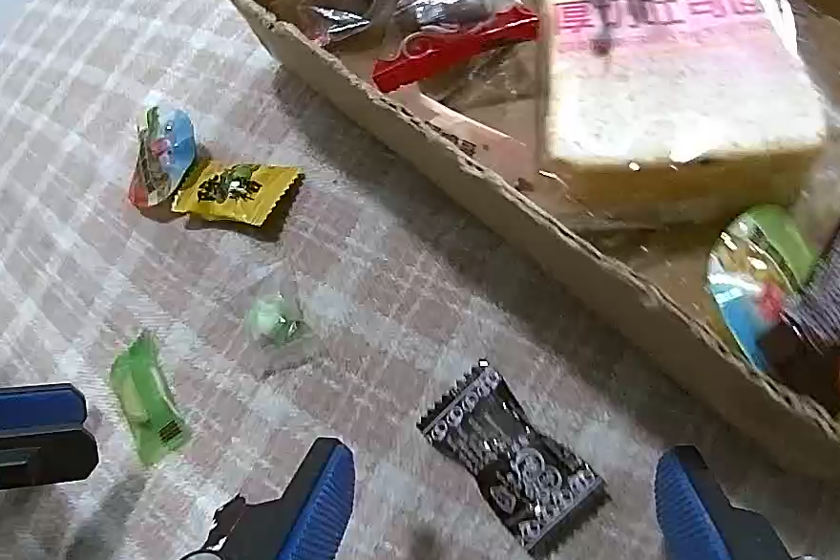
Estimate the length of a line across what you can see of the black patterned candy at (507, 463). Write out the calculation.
True size ~ 2.3 cm
Opposite edges: (479, 490), (542, 431)
Size in pixels = sqrt((542 - 479)**2 + (490 - 431)**2) = 86 px
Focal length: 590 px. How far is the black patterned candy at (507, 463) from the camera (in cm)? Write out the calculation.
Distance = focal length * true size / size in pixels = 590 * 2.3 / 86 = 15.8 cm
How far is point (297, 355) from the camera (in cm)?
18.1
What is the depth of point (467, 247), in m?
0.18
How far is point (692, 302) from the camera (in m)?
0.16
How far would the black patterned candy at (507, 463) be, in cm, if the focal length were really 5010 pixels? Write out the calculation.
Distance = focal length * true size / size in pixels = 5010 * 2.3 / 86 = 134.0 cm
